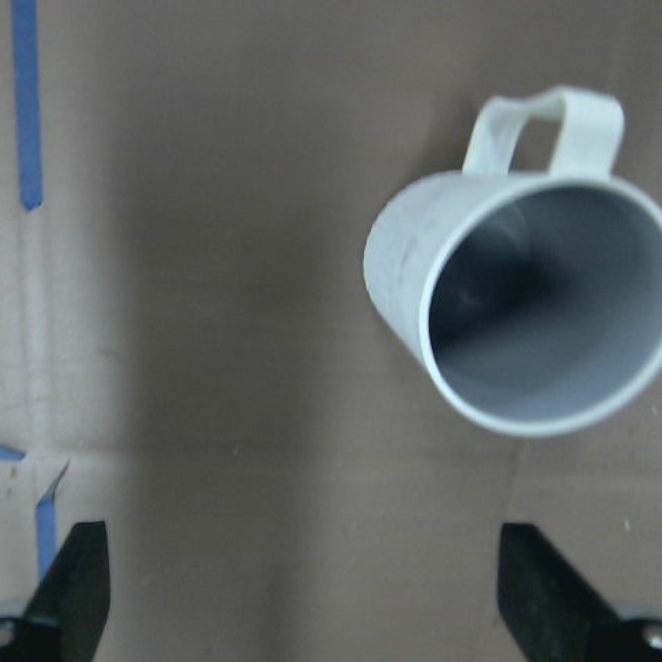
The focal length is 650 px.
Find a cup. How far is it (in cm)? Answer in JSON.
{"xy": [526, 283], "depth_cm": 29.2}
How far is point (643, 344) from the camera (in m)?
0.218
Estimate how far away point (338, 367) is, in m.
0.314
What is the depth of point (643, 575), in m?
0.359
